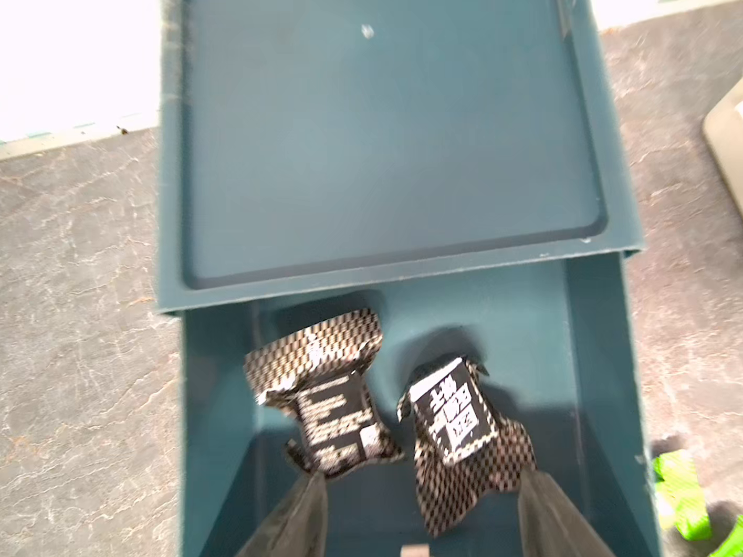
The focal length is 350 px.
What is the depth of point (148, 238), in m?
0.39
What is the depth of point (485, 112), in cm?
14.2
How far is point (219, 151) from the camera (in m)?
0.15
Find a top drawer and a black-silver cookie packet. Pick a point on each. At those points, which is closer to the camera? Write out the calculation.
Top drawer: pixel (391, 137), depth ≈ 14.3 cm
Black-silver cookie packet: pixel (304, 373), depth ≈ 18.2 cm
Compare the depths: 14.3 < 18.2
Answer: top drawer
